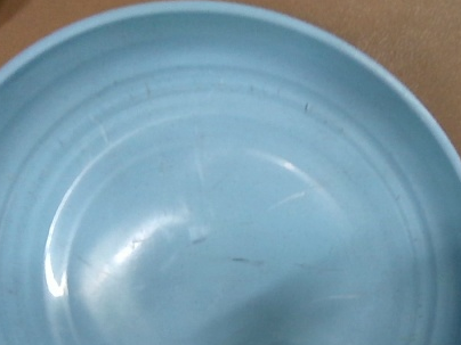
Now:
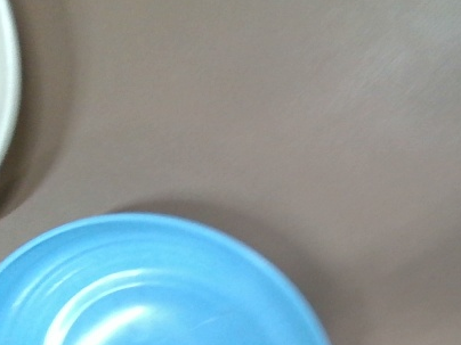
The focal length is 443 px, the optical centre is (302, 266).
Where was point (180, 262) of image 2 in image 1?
[257, 104]
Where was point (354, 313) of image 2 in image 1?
out of view
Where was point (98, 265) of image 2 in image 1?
[133, 107]
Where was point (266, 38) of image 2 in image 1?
out of view
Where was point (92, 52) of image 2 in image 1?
out of view
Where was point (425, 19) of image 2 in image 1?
out of view
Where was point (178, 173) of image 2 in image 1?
out of view
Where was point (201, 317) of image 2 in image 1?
[283, 190]
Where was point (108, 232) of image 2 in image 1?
[154, 42]
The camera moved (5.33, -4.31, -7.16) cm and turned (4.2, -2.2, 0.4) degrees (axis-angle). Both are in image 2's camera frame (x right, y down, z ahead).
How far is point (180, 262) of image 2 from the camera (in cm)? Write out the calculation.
Match in image 1: (257, 104)
Lens distortion: small
Corrected for the turn = (257, 104) rotated by (-4.2, 2.2, -0.4) degrees = (274, 141)
Shift in y = 141 − 262 = -121 px
Pixels from centre = 141 − 266 = -125 px
Depth = (focal length × move down − pixels from centre × move ahead) ÷ shift = (443 × (-4.31) − (-125) × (-7.16)) ÷ (-121) = (-1909.33 − 895) ÷ (-121) = -2804.33 ÷ (-121) = 23.2 cm
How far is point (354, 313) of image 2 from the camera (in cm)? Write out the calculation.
Match in image 1: out of view, so can't triangulate
Estimated depth ≈ 23.9 cm
